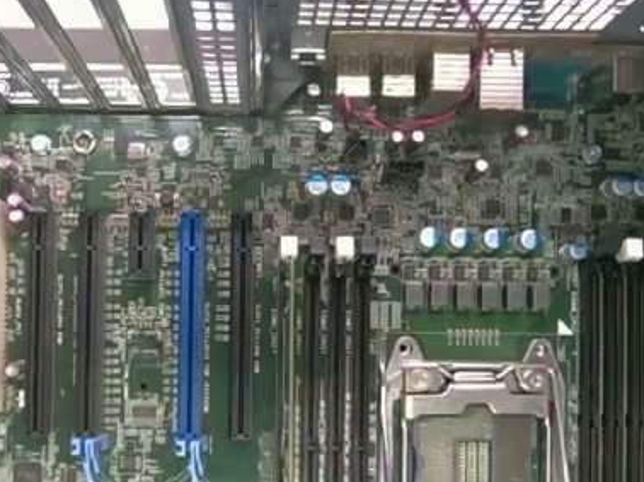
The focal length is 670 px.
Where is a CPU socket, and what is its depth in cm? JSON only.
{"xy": [474, 472], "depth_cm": 27.4}
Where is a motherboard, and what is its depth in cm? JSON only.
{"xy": [295, 336], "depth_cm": 27.6}
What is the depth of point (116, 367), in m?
0.276
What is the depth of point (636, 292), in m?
0.274
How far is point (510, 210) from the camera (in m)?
0.279
